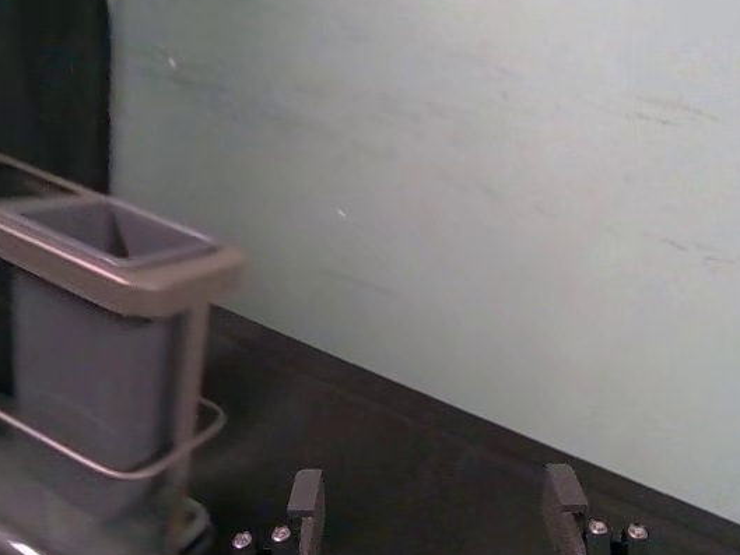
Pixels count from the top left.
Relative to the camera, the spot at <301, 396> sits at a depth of 42.5 cm.
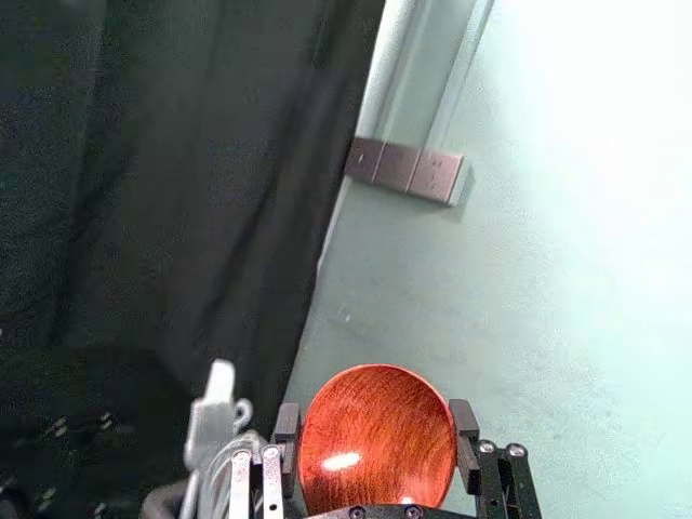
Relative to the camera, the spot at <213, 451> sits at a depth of 30.6 cm.
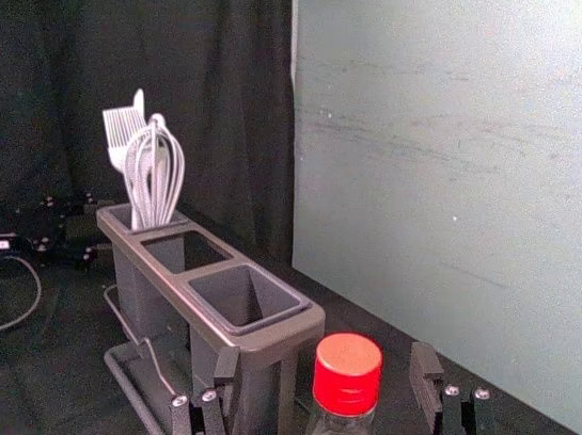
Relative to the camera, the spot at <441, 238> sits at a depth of 76.1 cm.
